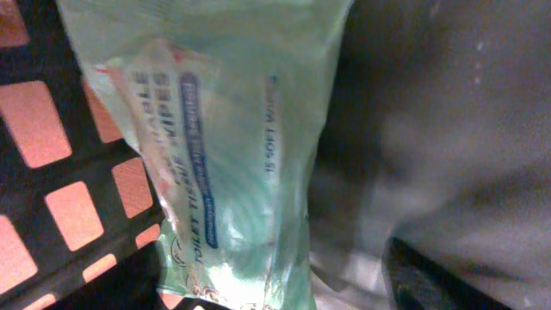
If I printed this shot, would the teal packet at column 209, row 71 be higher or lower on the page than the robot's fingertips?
higher

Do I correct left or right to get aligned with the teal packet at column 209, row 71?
left

